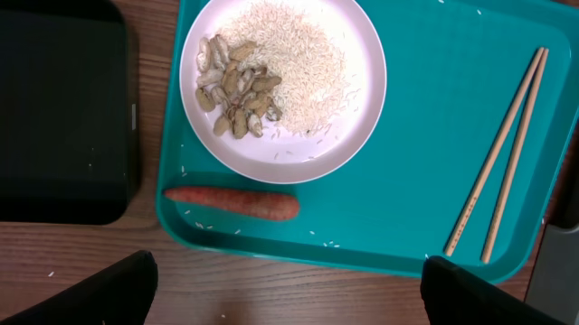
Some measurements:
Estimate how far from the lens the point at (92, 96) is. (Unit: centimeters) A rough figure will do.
27 cm

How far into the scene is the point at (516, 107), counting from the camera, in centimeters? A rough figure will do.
31 cm

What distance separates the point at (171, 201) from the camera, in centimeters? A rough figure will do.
29 cm

